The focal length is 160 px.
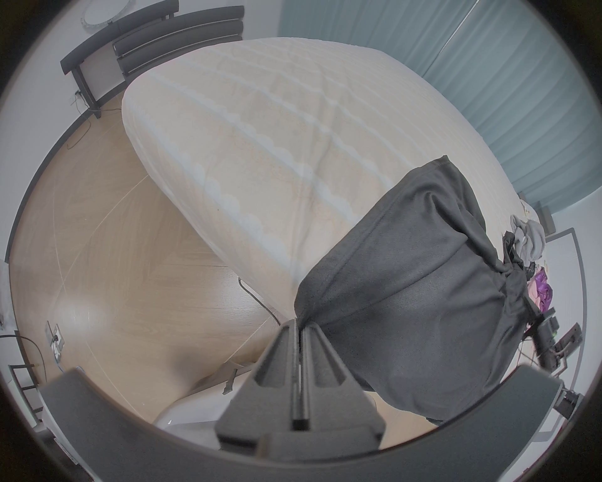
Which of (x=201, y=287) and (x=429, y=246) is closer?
(x=429, y=246)

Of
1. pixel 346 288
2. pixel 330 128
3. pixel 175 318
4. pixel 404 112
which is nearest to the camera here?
pixel 346 288

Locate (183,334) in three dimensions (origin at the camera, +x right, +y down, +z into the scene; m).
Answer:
(-0.383, 0.309, 0.416)

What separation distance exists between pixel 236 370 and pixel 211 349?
0.715 ft

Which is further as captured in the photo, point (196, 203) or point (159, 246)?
point (159, 246)

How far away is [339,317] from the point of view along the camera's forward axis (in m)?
0.132

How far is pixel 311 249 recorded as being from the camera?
5.54 inches

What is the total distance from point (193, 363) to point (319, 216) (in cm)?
61.7

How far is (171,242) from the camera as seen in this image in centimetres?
48.8

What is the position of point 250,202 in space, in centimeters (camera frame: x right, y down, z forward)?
(-4.6, -3.5, 14.3)

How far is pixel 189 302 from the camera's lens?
0.452 metres

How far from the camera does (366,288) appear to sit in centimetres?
13.6

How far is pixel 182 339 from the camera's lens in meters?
0.410

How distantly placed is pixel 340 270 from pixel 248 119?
0.201m

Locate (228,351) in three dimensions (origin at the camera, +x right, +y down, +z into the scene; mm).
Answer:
(-231, 355, 435)

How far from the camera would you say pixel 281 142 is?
163 millimetres

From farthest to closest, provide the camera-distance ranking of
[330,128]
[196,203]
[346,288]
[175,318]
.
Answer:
[175,318], [330,128], [196,203], [346,288]

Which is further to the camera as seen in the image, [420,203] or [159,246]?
[159,246]

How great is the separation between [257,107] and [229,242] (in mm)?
180

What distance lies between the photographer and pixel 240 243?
14.8cm

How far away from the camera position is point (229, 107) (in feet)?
0.545

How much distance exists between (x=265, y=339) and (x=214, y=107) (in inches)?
22.93

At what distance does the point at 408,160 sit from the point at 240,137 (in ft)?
0.774
